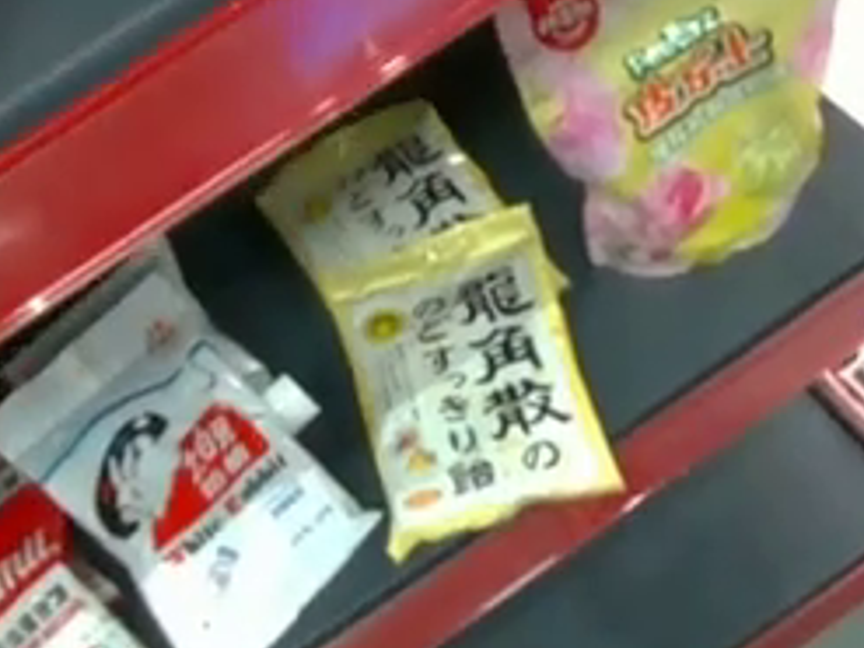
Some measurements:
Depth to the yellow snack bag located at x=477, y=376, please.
Maybe 65.1 cm.

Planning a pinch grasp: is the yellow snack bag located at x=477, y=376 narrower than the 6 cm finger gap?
nope

